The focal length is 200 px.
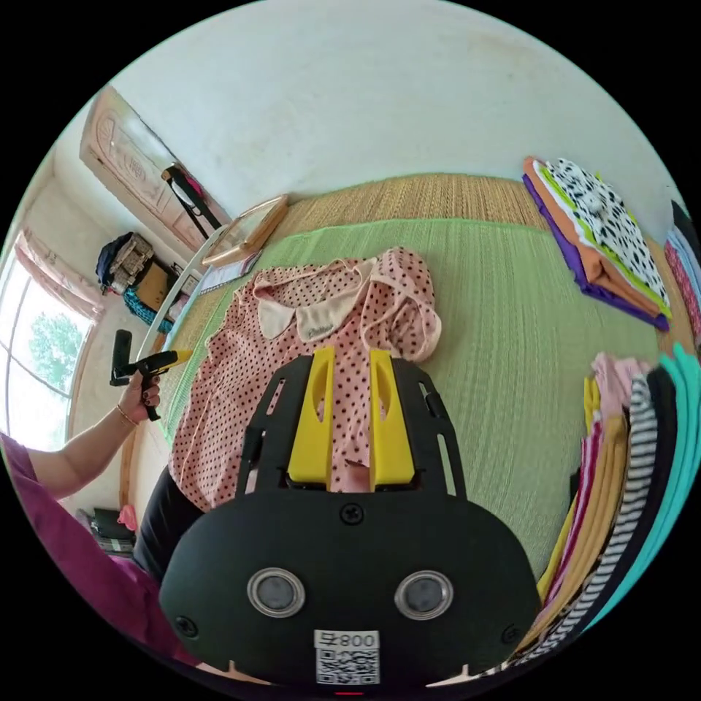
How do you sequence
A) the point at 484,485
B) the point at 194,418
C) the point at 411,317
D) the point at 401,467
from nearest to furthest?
the point at 401,467 < the point at 484,485 < the point at 411,317 < the point at 194,418

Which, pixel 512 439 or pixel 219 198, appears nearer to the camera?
pixel 512 439

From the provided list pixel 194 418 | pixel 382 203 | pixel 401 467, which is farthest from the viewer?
pixel 382 203

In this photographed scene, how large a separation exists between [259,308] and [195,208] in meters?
0.976

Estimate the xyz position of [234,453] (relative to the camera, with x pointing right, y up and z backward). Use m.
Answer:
(-0.224, -0.184, -0.322)

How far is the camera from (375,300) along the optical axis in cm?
33.1

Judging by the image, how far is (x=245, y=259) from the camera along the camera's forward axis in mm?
601

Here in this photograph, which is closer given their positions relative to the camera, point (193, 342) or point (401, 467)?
point (401, 467)

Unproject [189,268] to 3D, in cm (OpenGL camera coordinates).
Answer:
(-77.8, 41.5, -73.3)

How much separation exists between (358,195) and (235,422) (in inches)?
28.69

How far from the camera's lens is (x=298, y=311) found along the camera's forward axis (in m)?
0.401

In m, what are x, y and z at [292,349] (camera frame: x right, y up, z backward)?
(-0.115, 0.012, -0.376)

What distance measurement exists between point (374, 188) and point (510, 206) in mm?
419

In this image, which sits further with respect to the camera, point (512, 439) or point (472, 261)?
point (472, 261)

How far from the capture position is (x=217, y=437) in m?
0.361

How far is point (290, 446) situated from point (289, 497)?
0.021 m

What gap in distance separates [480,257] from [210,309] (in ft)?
2.640

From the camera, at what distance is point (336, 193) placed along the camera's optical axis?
24.21 inches

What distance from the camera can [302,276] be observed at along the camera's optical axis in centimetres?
45.3

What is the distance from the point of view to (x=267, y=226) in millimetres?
623

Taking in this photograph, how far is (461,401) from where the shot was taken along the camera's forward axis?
0.245 meters

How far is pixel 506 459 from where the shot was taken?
7.61 inches

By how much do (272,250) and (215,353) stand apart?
0.378 metres
